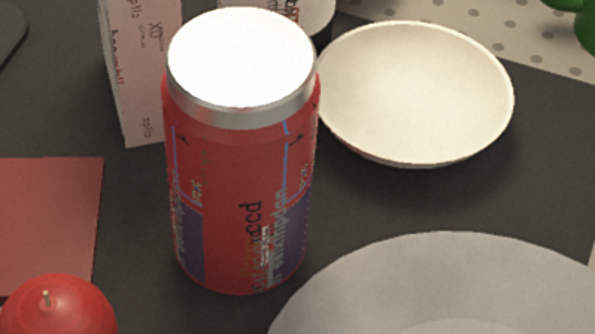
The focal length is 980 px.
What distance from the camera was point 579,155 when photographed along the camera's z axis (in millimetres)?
622

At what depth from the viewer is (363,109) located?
63.3 centimetres

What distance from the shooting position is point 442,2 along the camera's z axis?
2.332 feet

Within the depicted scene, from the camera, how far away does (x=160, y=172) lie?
23.51 inches

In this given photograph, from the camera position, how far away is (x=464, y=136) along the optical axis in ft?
2.03

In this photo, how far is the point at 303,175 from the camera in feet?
1.59

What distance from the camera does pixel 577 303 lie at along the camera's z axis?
1.760 ft

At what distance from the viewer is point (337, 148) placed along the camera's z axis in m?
0.62
